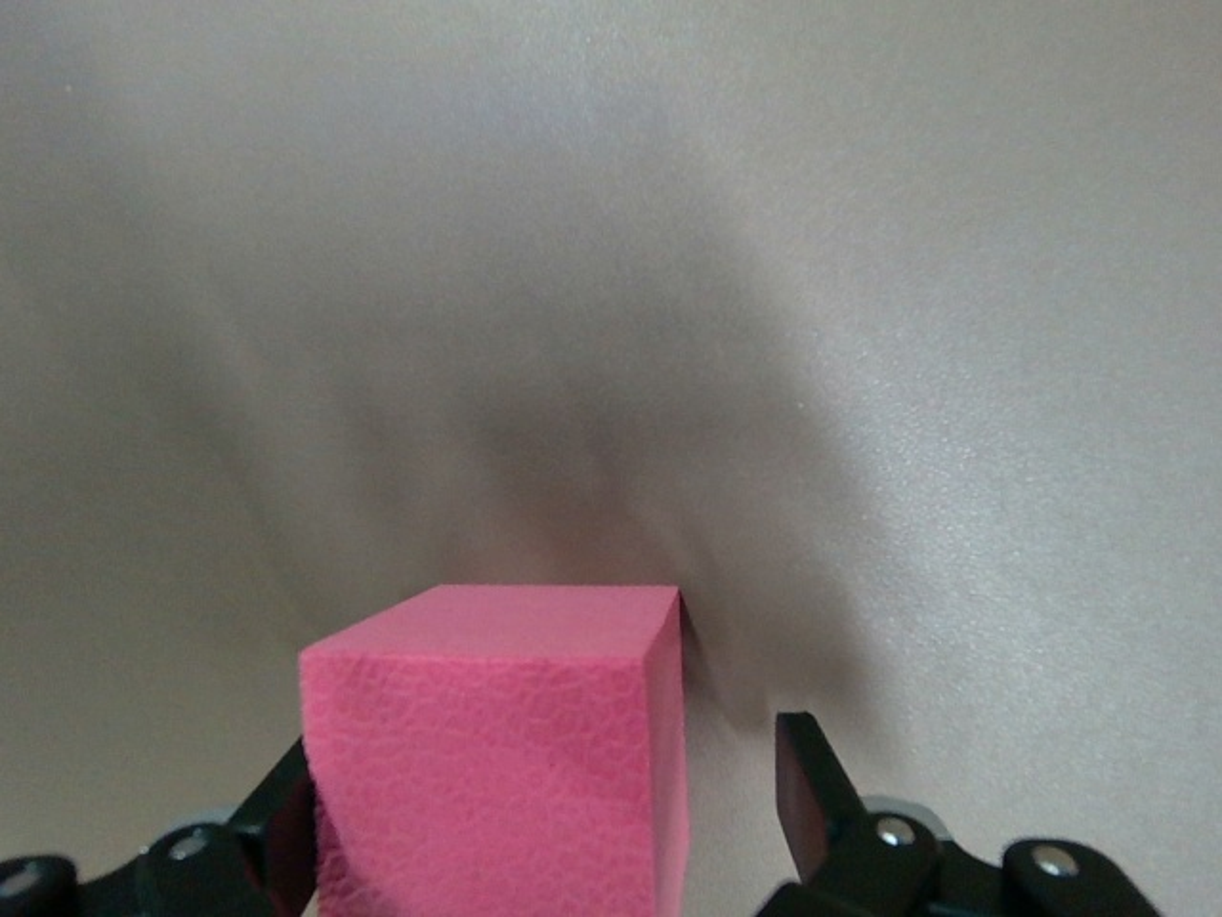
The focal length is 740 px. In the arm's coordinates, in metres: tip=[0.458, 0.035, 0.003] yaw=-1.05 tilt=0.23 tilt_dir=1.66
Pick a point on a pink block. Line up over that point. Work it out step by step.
Pink block: at (493, 726)
Going straight down, the gripper lands at: (567, 730)
Gap right in the picture ≈ 0.002 m
Gap up in the picture ≈ 0.019 m
Picture right, in the arm's axes = (cos(yaw), sin(yaw)) = (cos(-1.05), sin(-1.05)) = (0.498, -0.867)
Picture up, in the arm's axes = (-sin(yaw), cos(yaw)) = (0.867, 0.498)
Move = gap right × picture right + gap up × picture up = 0.002 × (0.498, -0.867) + 0.019 × (0.867, 0.498) = (0.017, 0.008) m
New position = tip + move = (0.458, 0.035) + (0.017, 0.008) = (0.475, 0.043) m
Distance to move = √(0.017² + 0.008²) = 0.019 m
Lined up before the move (within 0.02 m)? 0.019 < 0.02, so yes
